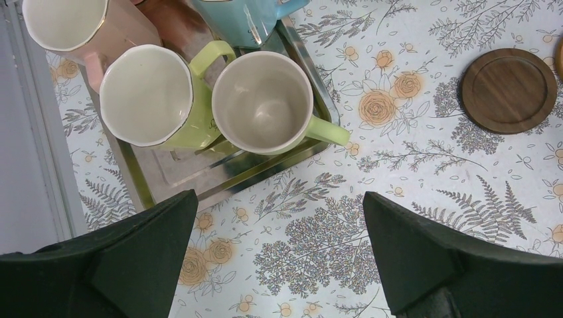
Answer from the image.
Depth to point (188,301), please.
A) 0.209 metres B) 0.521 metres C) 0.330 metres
C)

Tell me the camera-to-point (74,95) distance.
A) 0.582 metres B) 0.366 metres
B)

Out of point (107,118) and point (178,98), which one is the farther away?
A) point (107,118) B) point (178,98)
B)

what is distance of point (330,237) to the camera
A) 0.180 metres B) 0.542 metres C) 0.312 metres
C)

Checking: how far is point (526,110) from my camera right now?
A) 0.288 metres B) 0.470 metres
A)

